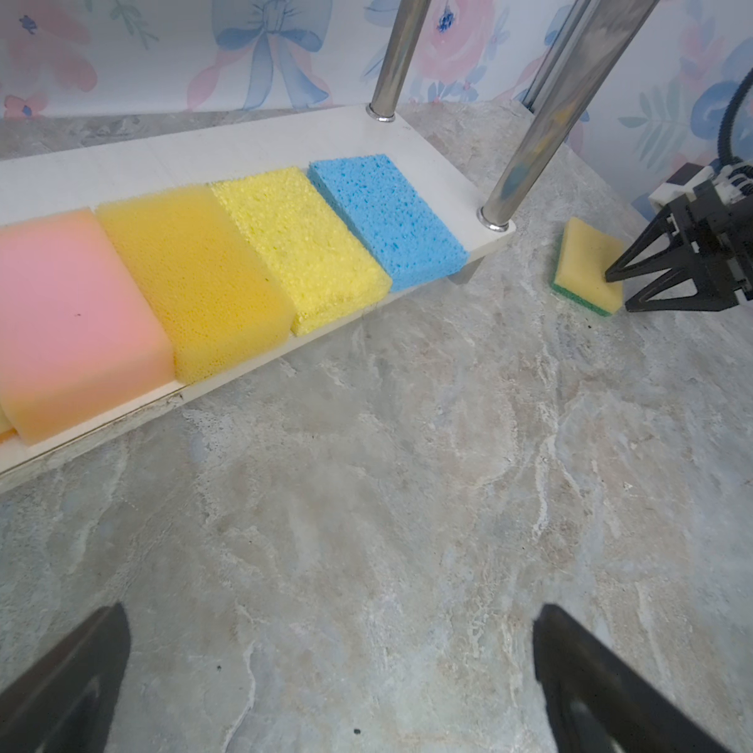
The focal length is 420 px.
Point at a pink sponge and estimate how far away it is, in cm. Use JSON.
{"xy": [73, 343], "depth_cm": 19.1}
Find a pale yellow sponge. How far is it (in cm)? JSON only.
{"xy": [332, 278], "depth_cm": 27.0}
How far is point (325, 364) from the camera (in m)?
0.337
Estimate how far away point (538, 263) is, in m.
0.479
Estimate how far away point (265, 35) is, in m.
0.476
